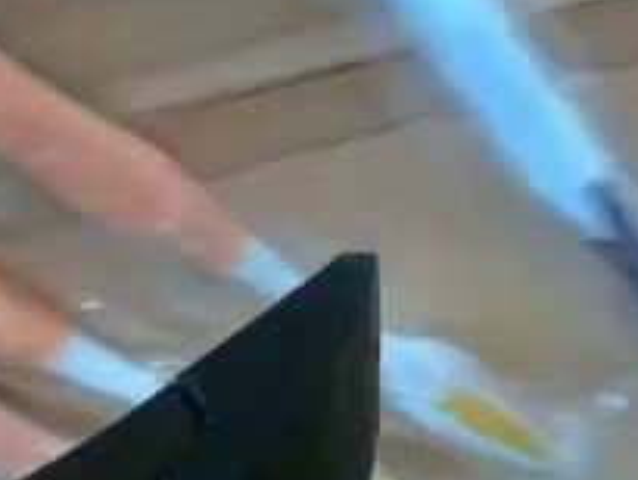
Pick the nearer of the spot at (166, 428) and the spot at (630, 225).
spot at (166, 428)
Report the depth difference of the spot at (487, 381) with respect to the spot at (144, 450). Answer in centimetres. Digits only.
10.9
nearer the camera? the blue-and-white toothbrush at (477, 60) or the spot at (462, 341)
blue-and-white toothbrush at (477, 60)
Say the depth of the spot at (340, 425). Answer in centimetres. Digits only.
8.3
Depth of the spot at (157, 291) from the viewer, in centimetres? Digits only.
15.7
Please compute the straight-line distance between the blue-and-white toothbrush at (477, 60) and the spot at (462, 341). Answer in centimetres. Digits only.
5.2
